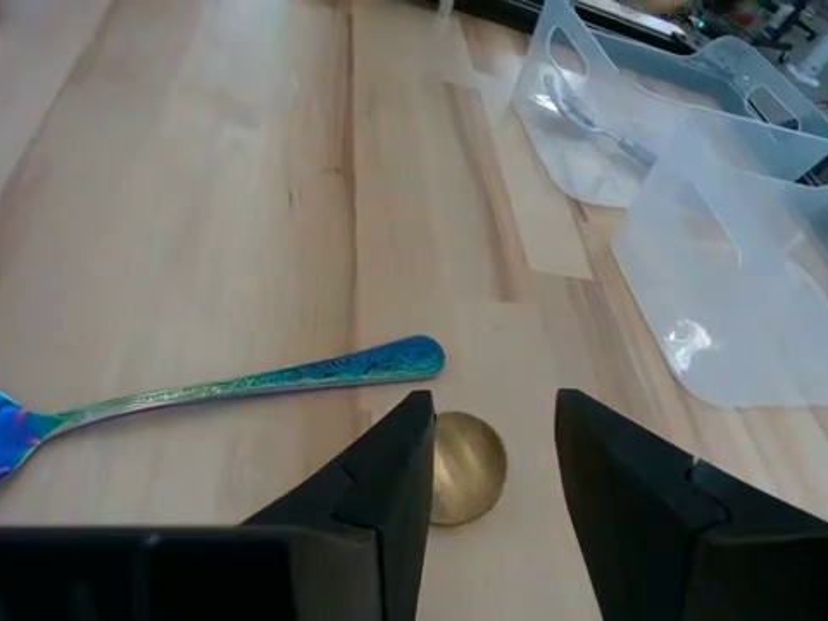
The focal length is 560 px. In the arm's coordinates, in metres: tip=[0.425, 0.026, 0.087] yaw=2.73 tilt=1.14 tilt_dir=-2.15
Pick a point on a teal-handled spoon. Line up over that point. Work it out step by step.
Teal-handled spoon: pixel (316, 373)
Where the gripper would land: (376, 573)
Offset right in the picture ≈ -0.032 m
Offset up in the picture ≈ 0.067 m
Picture right, in the arm's axes = (cos(yaw), sin(yaw)) = (cos(2.73), sin(2.73)) = (-0.916, 0.400)
Picture up, in the arm's axes = (-sin(yaw), cos(yaw)) = (-0.400, -0.916)
Move = offset right * picture right + offset up * picture up = -0.032 * (-0.916, 0.400) + 0.067 * (-0.400, -0.916) = (0.003, -0.074) m
Goal = tip + move = (0.425, 0.026) + (0.003, -0.074) = (0.428, -0.048) m
Distance to move = sqrt(0.003^2 + (-0.074)^2) = 0.074 m
Lined up before moving (within 0.02 m)? 0.074 >= 0.02, so no
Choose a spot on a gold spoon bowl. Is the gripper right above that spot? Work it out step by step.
Gold spoon bowl: pixel (466, 466)
Where the gripper would land: (376, 573)
Offset right in the picture ≈ 0.024 m
Offset up in the picture ≈ 0.033 m
Picture right, in the arm's axes = (cos(yaw), sin(yaw)) = (cos(2.73), sin(2.73)) = (-0.916, 0.400)
Picture up, in the arm's axes = (-sin(yaw), cos(yaw)) = (-0.400, -0.916)
Move = offset right * picture right + offset up * picture up = 0.024 * (-0.916, 0.400) + 0.033 * (-0.400, -0.916) = (-0.035, -0.021) m
Goal = tip + move = (0.425, 0.026) + (-0.035, -0.021) = (0.390, 0.005) m
Distance to move = sqrt((-0.035)^2 + (-0.021)^2) = 0.041 m
Lined up (within 0.02 m)? 0.041 >= 0.02, so no
